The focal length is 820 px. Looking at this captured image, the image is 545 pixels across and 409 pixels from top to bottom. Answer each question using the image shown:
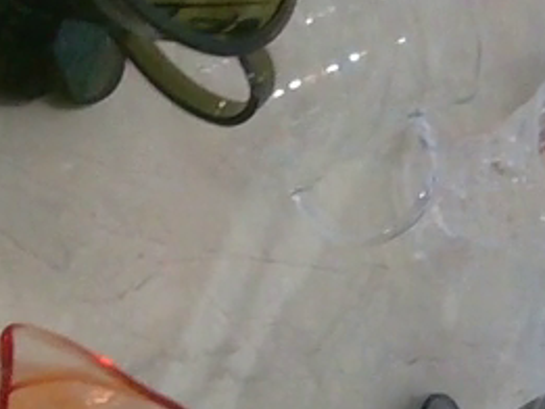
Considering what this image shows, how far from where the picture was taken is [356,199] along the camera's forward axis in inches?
16.62

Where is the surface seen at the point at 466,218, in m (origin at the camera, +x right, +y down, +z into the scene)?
(0.102, 0.008, 0.442)

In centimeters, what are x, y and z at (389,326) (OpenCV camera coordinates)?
(6.0, 6.4, 42.5)

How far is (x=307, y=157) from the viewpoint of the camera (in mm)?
394

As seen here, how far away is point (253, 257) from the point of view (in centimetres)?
34.7

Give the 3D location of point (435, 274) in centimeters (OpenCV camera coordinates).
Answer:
(9.3, 4.1, 47.4)

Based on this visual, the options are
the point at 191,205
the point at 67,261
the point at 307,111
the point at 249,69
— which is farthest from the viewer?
the point at 307,111

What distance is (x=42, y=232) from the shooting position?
26.4 centimetres

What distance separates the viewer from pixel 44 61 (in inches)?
10.46

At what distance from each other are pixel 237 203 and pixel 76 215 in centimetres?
8.7

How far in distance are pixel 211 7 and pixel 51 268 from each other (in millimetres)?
97

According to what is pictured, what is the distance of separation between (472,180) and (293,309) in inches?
4.86

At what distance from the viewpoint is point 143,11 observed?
20.0 cm

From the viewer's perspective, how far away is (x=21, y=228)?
257 mm

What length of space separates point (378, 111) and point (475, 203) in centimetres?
7.5

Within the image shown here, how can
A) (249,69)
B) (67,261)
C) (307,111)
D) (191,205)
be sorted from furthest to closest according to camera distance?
(307,111), (191,205), (67,261), (249,69)

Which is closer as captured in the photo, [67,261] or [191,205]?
[67,261]

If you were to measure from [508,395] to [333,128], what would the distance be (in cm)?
22.9

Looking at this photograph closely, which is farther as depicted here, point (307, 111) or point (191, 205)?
point (307, 111)

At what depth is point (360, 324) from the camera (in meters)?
0.40

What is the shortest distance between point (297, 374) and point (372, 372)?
0.06 m

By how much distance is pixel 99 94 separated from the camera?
0.929 ft
